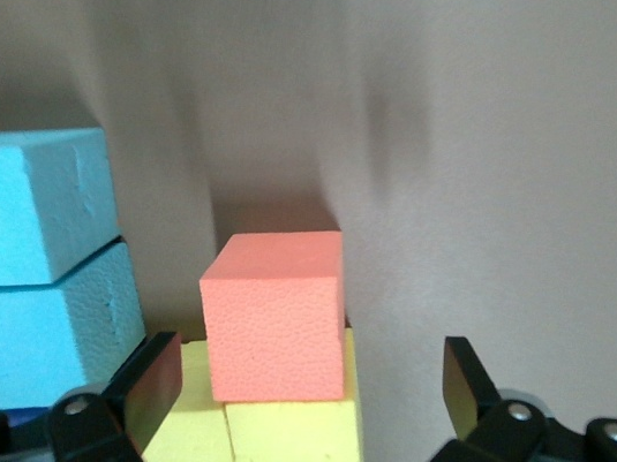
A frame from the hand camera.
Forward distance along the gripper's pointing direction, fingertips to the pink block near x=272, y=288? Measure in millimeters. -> Roughly 16 millimeters ahead of the tips.
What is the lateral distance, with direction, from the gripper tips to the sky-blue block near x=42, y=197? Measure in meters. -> I'd say 0.114 meters to the left.
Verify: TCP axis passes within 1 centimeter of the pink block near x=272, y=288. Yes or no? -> No.
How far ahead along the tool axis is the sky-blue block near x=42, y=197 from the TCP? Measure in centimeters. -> Estimated 2.5 centimeters.
